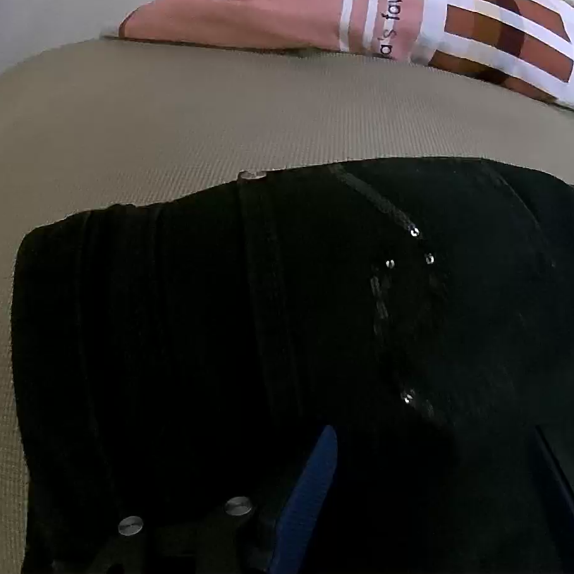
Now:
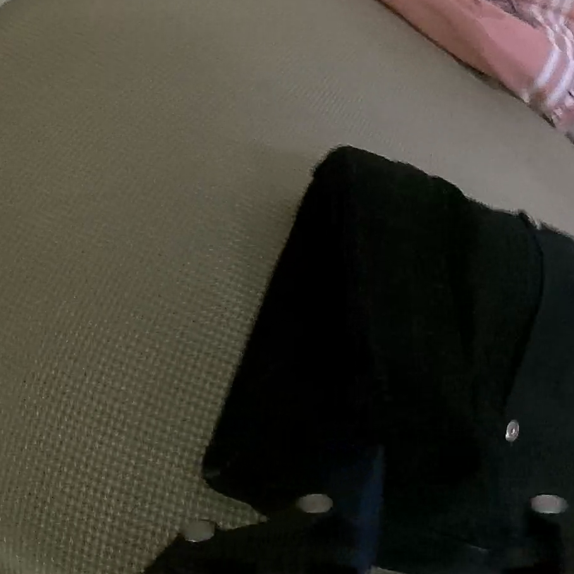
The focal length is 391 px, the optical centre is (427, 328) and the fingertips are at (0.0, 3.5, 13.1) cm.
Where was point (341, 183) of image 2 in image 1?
[21, 272]
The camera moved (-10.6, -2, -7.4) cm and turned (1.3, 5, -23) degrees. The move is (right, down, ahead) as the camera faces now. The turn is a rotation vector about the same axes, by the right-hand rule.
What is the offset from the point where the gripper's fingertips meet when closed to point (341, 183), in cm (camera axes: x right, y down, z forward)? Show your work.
Match in image 1: (21, 272)
Lens distortion: too large to triangulate
Depth by eye ≈ 14.4 cm
Right of the camera ≈ -3.4 cm
Down from the camera ≈ -5.7 cm
Offset = (right, down, depth) - fingertips = (-3.4, -5.7, 14.4) - (0.0, 3.5, 13.1) = (-3.4, -9.2, 1.3) cm
Is that point where the fingertips would close? no
